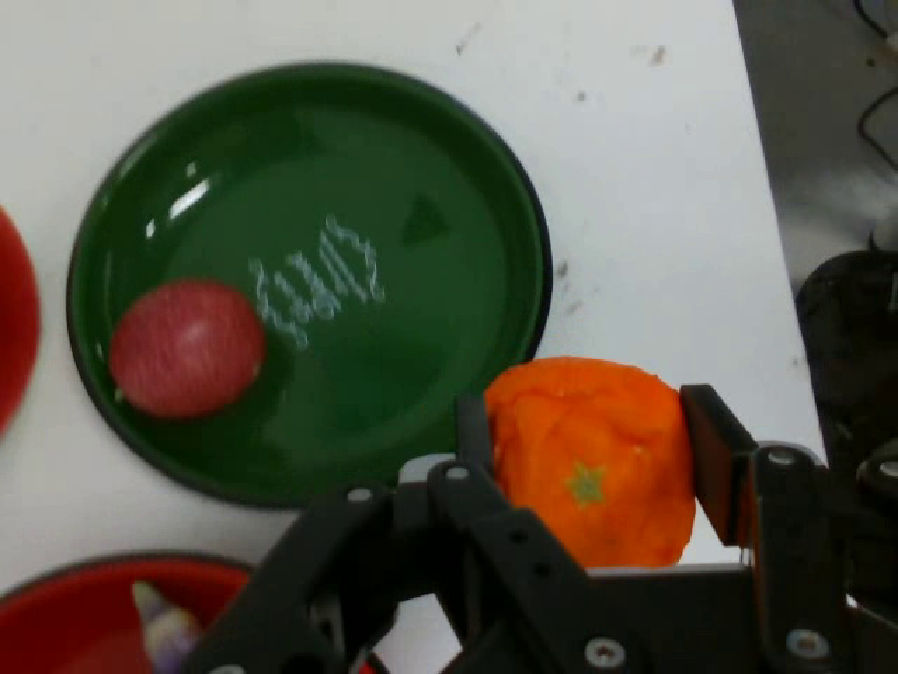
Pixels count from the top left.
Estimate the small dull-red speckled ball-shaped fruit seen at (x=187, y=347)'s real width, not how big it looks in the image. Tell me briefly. About 63 mm.
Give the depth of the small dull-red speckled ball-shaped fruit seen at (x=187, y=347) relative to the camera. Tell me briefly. It's about 355 mm away.
